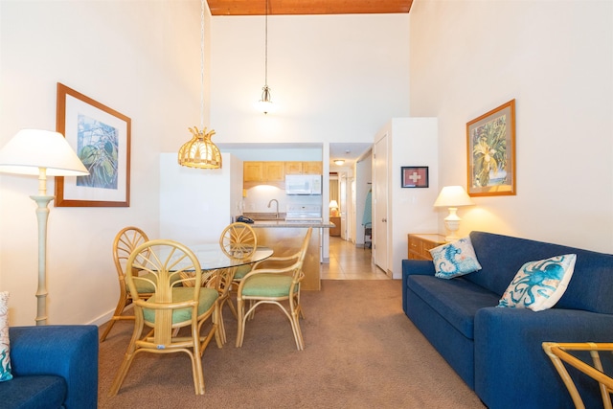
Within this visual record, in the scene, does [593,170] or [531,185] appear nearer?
[593,170]

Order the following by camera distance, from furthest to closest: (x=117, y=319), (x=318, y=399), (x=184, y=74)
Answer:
1. (x=184, y=74)
2. (x=117, y=319)
3. (x=318, y=399)

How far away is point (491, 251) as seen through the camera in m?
2.19

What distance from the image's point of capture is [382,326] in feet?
8.09

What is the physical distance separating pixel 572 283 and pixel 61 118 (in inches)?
148

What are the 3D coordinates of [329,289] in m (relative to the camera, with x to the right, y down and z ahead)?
(0.32, 1.17, 3.55)

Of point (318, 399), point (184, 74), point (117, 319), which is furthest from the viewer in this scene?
point (184, 74)

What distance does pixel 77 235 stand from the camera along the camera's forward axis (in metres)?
2.30

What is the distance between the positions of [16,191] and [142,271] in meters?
1.08

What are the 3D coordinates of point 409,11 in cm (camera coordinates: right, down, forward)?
(200, -376, 503)

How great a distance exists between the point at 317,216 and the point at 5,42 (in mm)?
5291

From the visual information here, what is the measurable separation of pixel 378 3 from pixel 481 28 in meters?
2.72

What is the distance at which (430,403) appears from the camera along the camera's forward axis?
1.50m

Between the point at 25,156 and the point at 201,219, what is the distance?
2445 mm

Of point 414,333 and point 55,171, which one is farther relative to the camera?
point 414,333

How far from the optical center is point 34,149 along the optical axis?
1419 mm

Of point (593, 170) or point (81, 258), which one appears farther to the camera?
point (81, 258)

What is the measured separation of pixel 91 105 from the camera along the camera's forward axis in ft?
7.86

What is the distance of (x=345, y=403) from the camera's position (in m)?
1.49

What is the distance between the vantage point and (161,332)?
1563 millimetres

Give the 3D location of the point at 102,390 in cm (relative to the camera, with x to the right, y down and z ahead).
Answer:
(-125, 114, 159)

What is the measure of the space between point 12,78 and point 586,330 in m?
3.71

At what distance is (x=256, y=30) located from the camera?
16.9 feet
